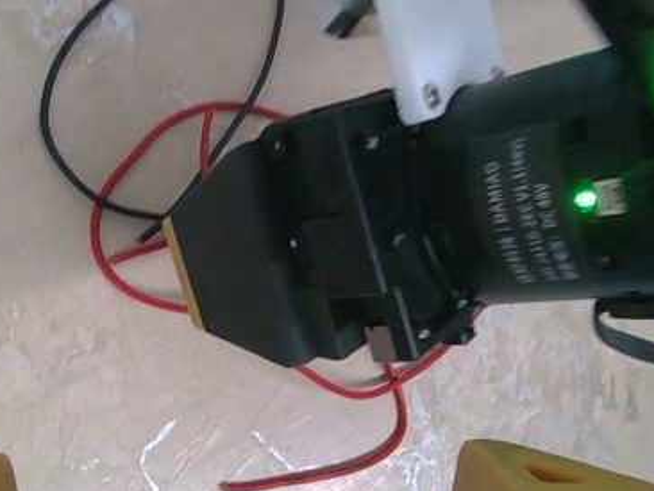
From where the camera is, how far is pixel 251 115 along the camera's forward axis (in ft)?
0.980

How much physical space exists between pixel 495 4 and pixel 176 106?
20.3 cm

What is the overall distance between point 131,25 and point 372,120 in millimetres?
160

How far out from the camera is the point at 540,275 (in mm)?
159

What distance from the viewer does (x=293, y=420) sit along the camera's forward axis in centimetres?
28.4

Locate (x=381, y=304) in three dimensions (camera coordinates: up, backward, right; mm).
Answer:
(-13, -163, 12)

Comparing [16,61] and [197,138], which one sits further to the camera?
[197,138]

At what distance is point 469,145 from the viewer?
0.523 feet

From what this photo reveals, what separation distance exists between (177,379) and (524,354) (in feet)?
0.581

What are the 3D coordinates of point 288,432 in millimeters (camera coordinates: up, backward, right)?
(-75, -282, -16)

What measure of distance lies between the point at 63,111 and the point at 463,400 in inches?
8.51

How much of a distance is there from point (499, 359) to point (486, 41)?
198mm

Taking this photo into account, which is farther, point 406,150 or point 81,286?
point 81,286

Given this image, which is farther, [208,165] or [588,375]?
[588,375]

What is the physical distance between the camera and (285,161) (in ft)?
0.558

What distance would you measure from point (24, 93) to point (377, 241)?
0.165 m

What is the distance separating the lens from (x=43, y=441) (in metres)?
0.232

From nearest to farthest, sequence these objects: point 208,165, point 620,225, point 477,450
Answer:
1. point 477,450
2. point 620,225
3. point 208,165

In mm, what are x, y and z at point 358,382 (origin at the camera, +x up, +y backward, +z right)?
(-58, -303, 12)

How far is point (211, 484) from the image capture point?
26.1 centimetres

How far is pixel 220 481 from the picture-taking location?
0.263 meters

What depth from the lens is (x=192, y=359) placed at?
26.6 centimetres

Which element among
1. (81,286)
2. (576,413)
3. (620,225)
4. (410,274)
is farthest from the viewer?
(576,413)
